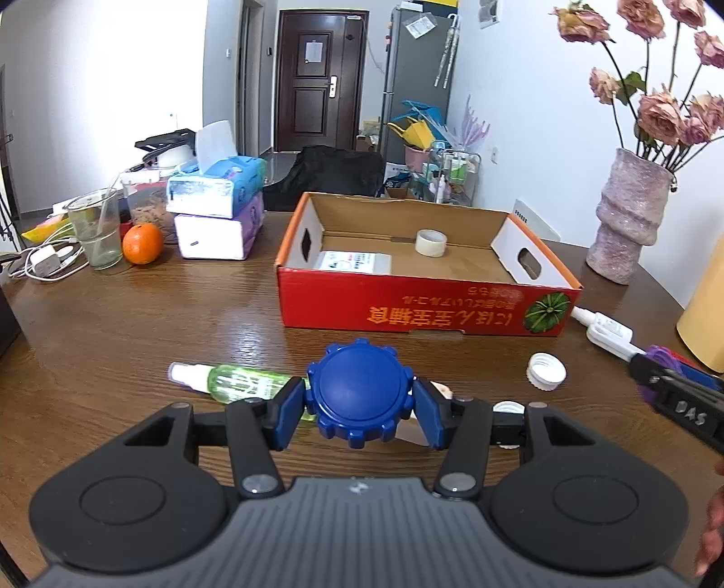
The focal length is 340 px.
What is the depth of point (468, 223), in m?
0.51
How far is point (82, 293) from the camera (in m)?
0.35
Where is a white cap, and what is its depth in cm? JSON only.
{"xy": [546, 371], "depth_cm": 29.3}
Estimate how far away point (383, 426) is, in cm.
12.9
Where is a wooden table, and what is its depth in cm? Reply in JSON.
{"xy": [136, 326], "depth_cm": 31.6}
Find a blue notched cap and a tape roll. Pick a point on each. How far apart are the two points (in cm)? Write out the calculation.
Blue notched cap: at (360, 385), depth ~ 13.7 cm
Tape roll: at (431, 242), depth ~ 47.9 cm
Offset across the image ~ 15.8 cm
Depth offset = 47.9 - 13.7 = 34.2 cm
Distance = sqrt(offset across the image**2 + depth offset**2) = sqrt(15.8**2 + 34.2**2) = 37.7 cm
